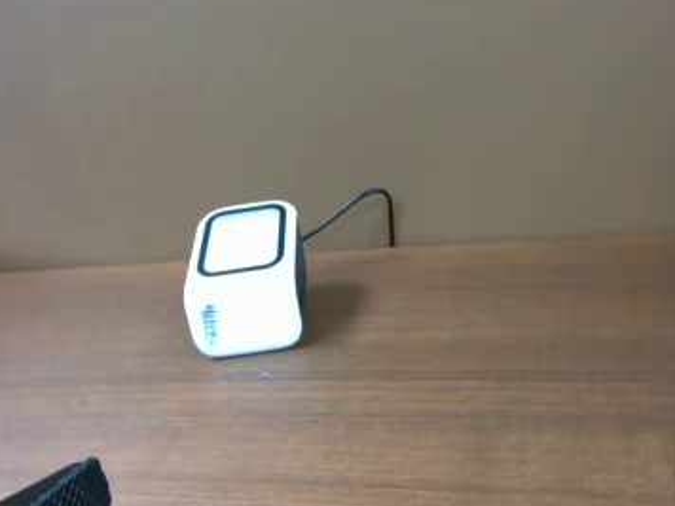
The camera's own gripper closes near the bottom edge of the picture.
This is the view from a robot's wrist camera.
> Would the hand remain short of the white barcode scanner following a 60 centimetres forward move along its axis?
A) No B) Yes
A)
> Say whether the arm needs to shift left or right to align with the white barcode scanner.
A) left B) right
A)
